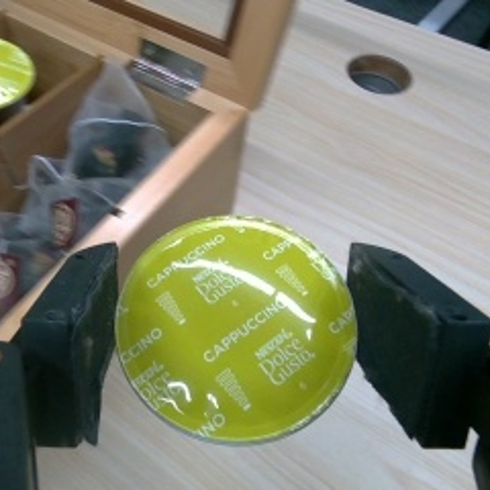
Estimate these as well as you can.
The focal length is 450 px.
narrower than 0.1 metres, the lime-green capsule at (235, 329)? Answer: Yep
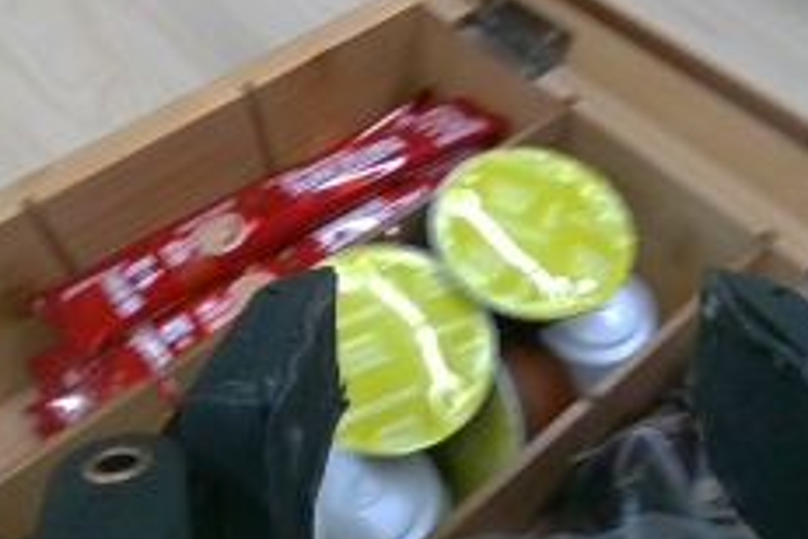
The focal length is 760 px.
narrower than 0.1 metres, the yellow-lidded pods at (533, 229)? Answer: Yep
